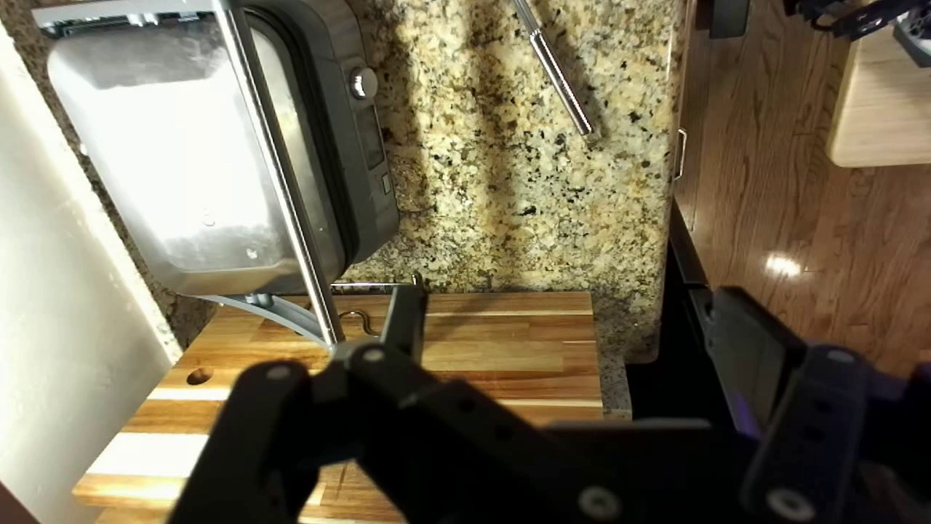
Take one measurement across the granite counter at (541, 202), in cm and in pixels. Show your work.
Actual size ≈ 32.7 cm
Edges: (397, 199), (668, 205)
Apparent size = √((668 − 397)² + (205 − 199)²) = 271 px
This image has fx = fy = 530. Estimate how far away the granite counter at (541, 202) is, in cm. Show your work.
Distance = focal length × actual size / apparent size = 530 × 32.7 / 271 = 64.0 cm
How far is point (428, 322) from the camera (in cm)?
66.6
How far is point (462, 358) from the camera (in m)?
0.601
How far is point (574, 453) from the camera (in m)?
0.078
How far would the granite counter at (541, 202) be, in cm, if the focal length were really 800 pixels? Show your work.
Distance = focal length × actual size / apparent size = 800 × 32.7 / 271 = 96.5 cm
